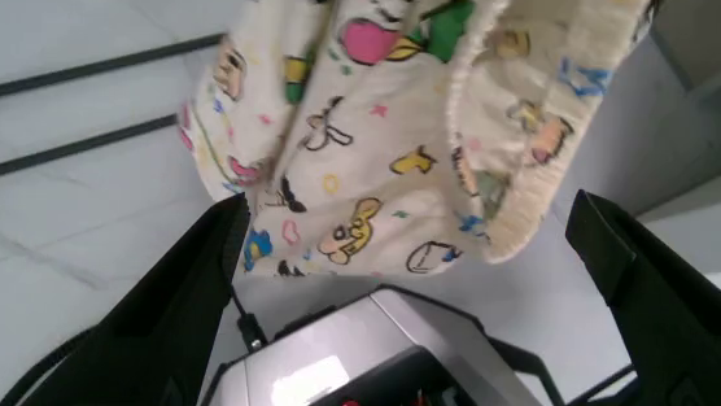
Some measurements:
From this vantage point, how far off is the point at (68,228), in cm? Roughly 74.4 cm.
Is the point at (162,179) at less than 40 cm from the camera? no
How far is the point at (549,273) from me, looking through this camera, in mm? Roughly 935 mm.
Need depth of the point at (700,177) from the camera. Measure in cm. Roughly 110.8 cm.
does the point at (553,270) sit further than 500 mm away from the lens yes
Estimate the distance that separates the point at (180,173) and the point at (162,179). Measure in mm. I'd say 34 mm.
